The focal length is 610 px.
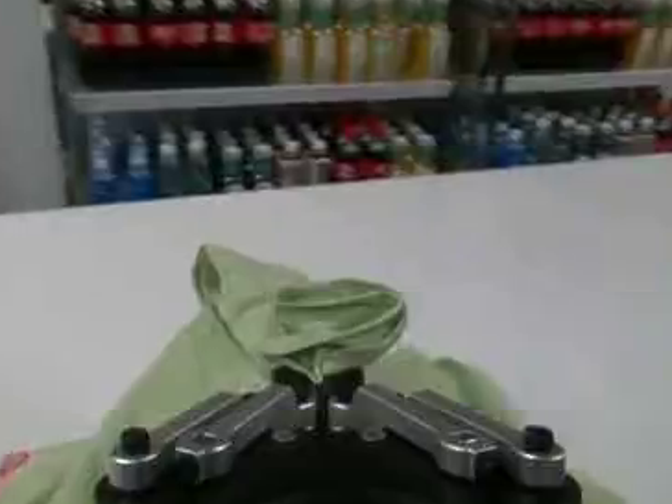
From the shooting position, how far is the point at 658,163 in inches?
33.46

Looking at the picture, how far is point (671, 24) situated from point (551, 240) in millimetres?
1417

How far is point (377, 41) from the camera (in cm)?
141.1

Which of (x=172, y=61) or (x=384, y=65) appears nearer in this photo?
(x=172, y=61)

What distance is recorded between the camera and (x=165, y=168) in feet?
4.429

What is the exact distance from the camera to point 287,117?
1.631m

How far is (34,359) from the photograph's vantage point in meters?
0.406

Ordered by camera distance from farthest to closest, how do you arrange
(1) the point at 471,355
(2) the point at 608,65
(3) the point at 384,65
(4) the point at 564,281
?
(2) the point at 608,65
(3) the point at 384,65
(4) the point at 564,281
(1) the point at 471,355

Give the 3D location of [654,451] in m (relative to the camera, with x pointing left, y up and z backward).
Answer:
(-0.186, -0.117, -0.380)

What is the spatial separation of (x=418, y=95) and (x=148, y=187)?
2.219 ft

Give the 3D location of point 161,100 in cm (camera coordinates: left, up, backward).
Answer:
(37.8, 32.7, -127.6)

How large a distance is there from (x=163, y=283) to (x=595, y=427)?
33.1 centimetres

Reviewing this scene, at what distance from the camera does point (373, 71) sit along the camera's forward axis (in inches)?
56.77

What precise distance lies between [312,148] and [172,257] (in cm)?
96.9

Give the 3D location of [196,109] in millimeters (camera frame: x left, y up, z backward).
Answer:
(357, 363, -1518)

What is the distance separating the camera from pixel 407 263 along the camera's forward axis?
1.840 feet

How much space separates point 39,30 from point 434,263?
60.10 inches

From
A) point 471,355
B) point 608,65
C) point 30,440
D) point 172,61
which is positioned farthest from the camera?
point 608,65

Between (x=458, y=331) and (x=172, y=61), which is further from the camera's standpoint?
(x=172, y=61)

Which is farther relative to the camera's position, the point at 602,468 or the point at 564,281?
the point at 564,281

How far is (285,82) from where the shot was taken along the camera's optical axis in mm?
1378

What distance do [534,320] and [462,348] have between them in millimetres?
76

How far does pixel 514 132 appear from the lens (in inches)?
66.12
